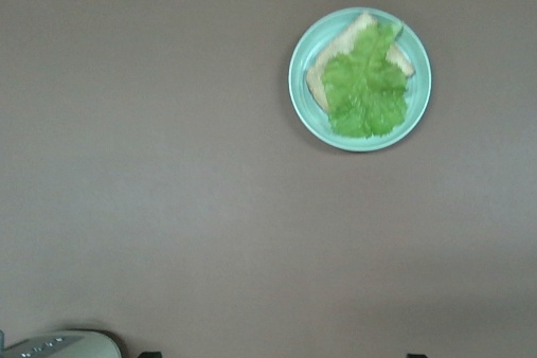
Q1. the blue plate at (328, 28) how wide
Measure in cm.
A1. Around 19.8 cm, I'd say.

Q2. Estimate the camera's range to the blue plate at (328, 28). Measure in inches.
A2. 22.8 in or so.

